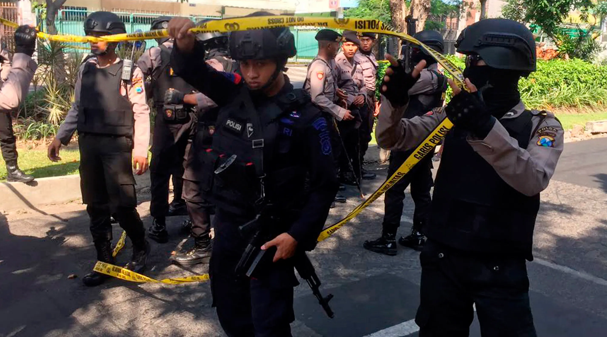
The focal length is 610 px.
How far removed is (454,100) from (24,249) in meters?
4.47

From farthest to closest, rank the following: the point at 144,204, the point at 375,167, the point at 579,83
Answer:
the point at 579,83 → the point at 375,167 → the point at 144,204

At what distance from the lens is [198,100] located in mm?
4948

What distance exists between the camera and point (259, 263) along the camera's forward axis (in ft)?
9.15

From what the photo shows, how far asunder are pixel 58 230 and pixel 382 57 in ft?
30.6

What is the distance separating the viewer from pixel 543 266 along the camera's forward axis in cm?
550

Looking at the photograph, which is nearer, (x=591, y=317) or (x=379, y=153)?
(x=591, y=317)

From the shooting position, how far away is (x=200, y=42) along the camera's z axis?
3.10 m

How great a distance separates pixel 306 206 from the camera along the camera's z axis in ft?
9.44

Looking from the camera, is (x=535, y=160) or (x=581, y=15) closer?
(x=535, y=160)

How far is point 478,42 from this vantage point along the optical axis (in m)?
2.54

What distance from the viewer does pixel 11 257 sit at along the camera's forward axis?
17.1 ft

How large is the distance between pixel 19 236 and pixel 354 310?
335 centimetres

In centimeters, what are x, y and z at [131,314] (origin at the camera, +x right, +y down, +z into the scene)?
(-120, 102, 424)

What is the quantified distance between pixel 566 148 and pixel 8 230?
992 centimetres

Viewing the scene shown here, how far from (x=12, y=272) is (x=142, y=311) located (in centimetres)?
138

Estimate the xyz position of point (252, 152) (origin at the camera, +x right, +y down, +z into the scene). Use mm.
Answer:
(-236, -74, 2812)

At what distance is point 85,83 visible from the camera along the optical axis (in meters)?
4.54

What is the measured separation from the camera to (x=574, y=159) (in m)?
10.6

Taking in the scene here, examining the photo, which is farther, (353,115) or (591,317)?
(353,115)

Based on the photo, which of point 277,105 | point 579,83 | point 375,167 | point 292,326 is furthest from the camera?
point 579,83

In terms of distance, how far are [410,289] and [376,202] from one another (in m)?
2.70

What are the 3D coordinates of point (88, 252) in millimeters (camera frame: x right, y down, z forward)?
(-1926, 750, 5414)
